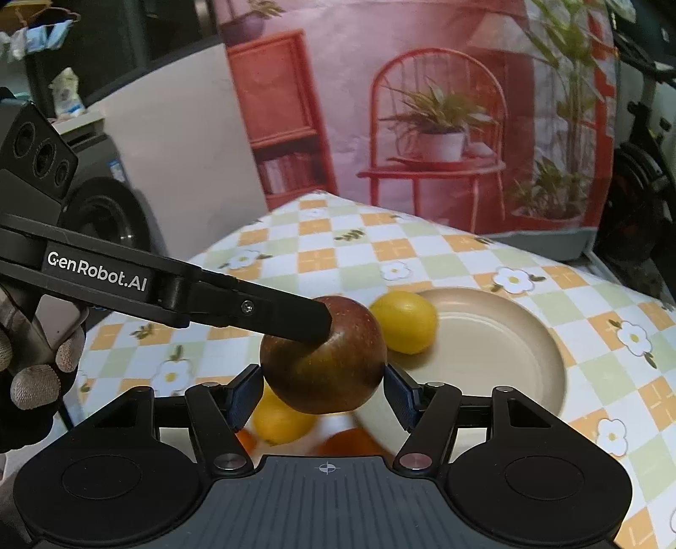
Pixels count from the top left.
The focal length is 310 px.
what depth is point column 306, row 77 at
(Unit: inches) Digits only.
26.2

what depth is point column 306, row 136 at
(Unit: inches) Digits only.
30.2

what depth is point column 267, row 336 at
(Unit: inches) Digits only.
5.4

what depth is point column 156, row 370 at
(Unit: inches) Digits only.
12.9

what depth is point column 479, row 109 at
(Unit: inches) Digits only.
27.3

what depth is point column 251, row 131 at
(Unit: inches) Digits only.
29.8

